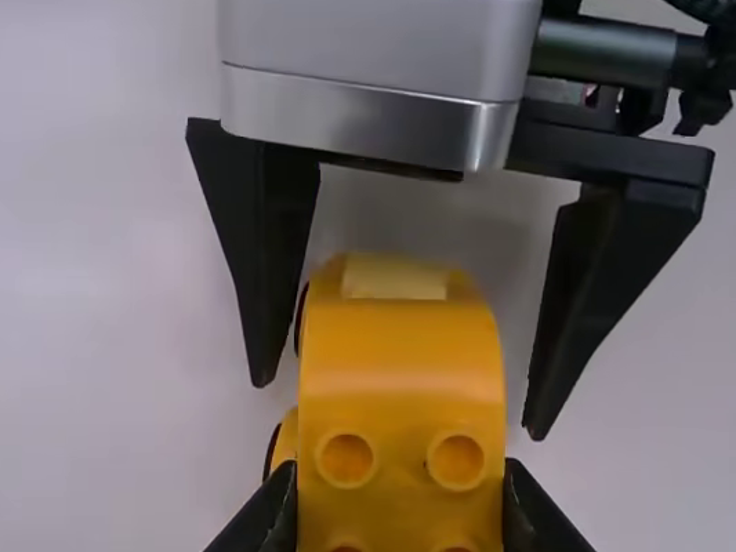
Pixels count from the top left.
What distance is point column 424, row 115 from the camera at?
About 9.0 cm.

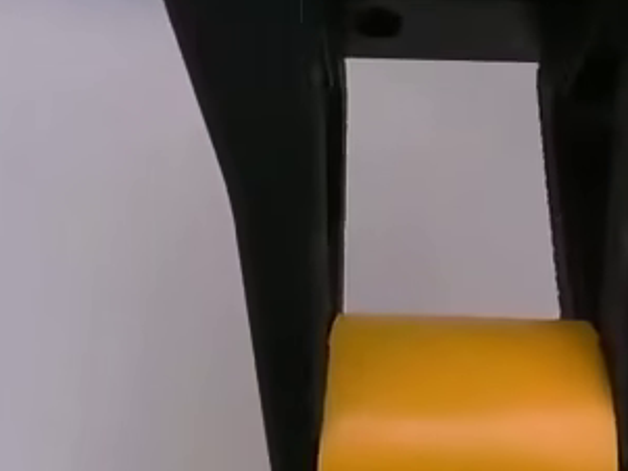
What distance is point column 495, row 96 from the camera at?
About 41.3 cm.

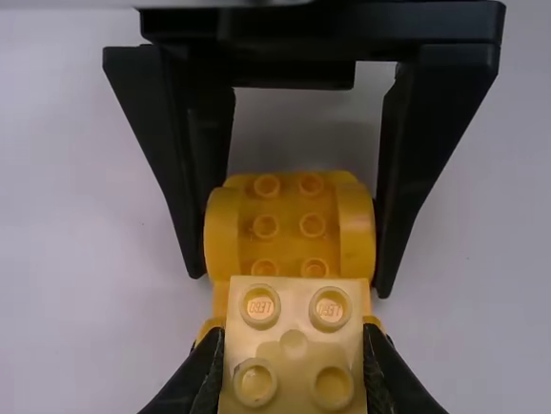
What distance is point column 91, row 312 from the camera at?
About 14.5 cm.

